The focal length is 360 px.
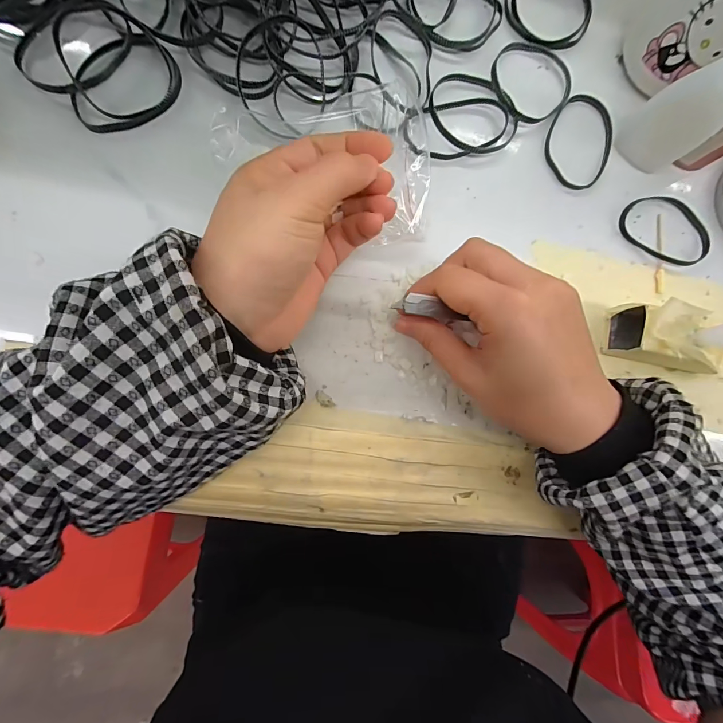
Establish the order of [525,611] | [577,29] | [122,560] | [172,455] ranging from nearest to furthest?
[172,455] < [577,29] < [122,560] < [525,611]

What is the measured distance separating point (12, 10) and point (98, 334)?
0.228 meters

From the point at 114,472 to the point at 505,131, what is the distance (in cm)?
30.8

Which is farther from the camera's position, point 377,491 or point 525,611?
point 525,611

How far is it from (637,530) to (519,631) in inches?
30.82

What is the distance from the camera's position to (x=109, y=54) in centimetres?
21.4

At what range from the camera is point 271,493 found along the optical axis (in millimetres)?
214

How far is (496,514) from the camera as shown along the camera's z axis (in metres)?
0.236

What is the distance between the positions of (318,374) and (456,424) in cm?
9.6

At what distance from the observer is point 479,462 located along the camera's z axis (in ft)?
0.773

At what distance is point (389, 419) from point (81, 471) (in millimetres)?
157

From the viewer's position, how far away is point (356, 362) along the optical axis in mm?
230

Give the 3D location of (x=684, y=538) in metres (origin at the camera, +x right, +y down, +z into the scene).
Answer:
(0.164, 0.090, 0.181)

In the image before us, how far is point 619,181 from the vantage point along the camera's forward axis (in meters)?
0.261

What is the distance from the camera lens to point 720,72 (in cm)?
20.2

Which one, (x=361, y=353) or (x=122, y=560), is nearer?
(x=361, y=353)

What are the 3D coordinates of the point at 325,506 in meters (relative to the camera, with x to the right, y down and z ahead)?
(-0.022, 0.088, 0.216)

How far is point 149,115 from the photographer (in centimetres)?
22.0

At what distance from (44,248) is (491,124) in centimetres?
29.8

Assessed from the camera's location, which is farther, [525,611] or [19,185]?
[525,611]

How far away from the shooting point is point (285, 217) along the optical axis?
14.5 cm

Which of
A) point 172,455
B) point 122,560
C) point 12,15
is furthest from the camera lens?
point 122,560

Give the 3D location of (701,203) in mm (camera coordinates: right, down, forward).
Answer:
(257, -119, 269)
